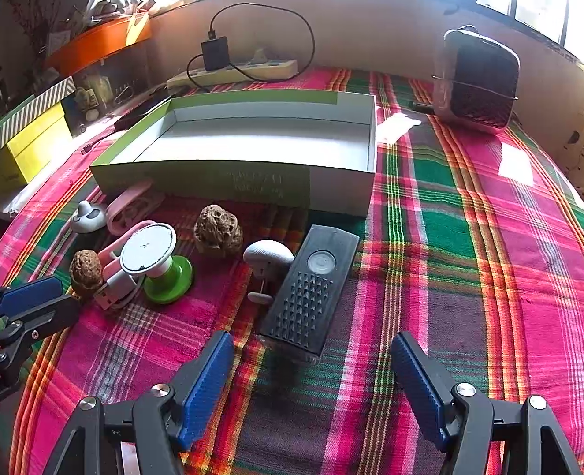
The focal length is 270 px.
As for the point at <295, 448> and the point at <249, 56>, the farther away is the point at <249, 56>.
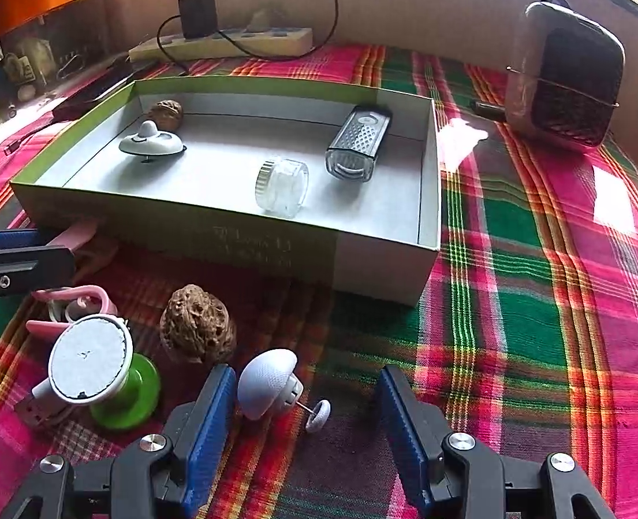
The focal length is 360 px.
As for the point at <521, 276> and the point at <112, 85>, the farther away is the point at <112, 85>.
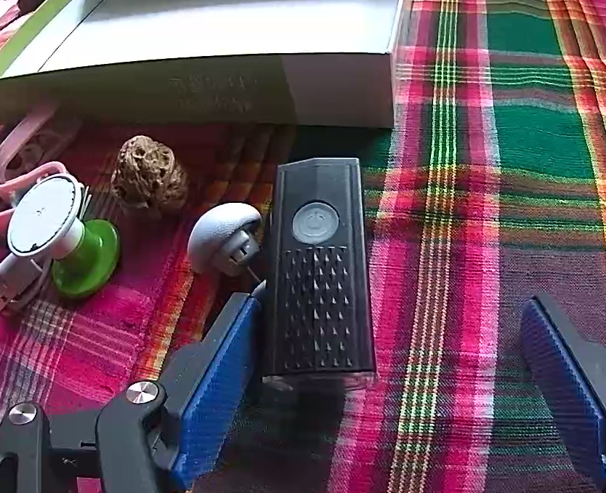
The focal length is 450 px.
As for the point at <23, 260> and the point at <546, 470>, the farther away is the point at <23, 260>.
